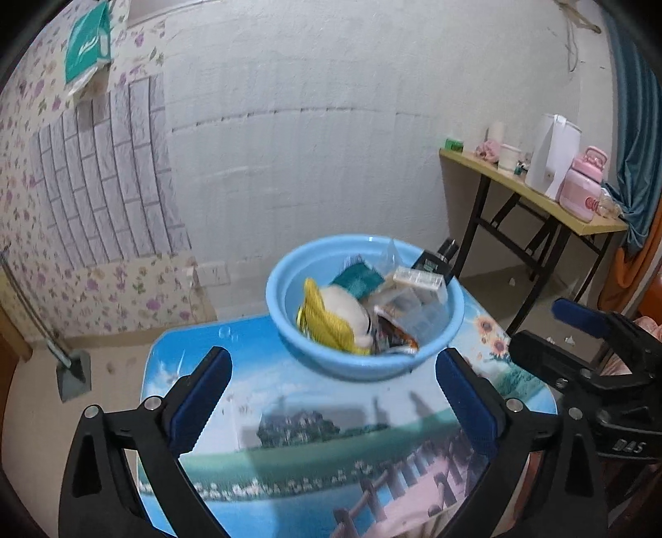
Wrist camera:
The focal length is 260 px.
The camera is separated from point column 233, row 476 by 20 centimeters.
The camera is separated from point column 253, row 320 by 39 centimeters.
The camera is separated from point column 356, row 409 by 27 centimeters.
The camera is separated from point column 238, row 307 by 96 centimeters.
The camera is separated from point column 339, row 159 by 72 centimeters.
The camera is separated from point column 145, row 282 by 77 centimeters.
